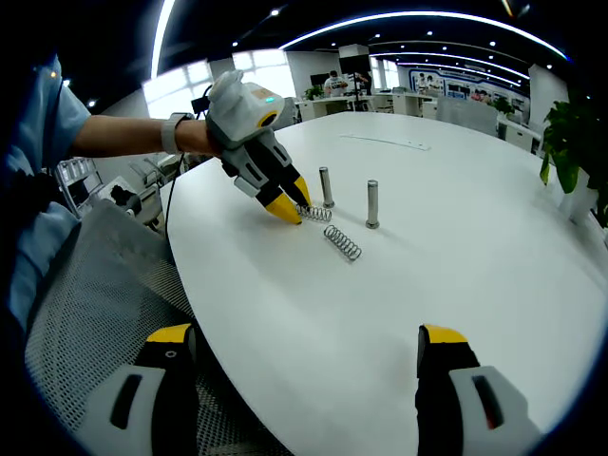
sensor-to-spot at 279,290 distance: 19.5 cm
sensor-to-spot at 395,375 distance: 11.0 cm
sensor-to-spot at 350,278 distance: 18.9 cm
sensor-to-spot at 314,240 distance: 24.1 cm
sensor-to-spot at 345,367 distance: 12.6 cm
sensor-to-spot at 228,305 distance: 18.8 cm
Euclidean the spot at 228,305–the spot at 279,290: 5.8 cm
